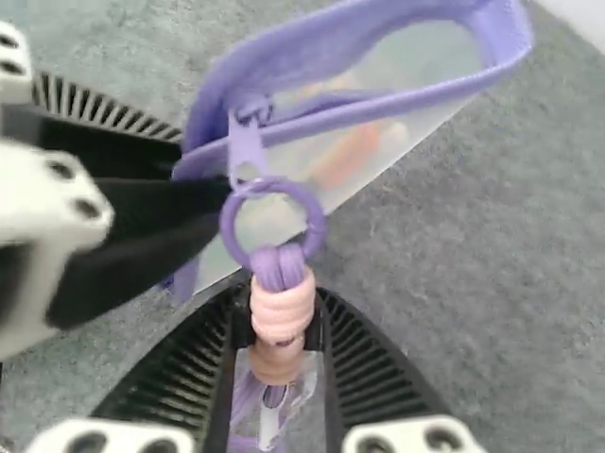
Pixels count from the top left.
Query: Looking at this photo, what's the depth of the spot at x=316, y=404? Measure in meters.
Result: 0.295
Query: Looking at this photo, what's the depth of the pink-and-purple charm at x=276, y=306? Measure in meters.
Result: 0.106
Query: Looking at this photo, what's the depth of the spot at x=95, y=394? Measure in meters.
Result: 0.278
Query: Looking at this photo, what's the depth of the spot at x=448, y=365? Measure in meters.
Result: 0.317
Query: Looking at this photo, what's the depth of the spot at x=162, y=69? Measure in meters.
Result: 0.340
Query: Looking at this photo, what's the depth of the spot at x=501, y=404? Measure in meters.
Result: 0.317
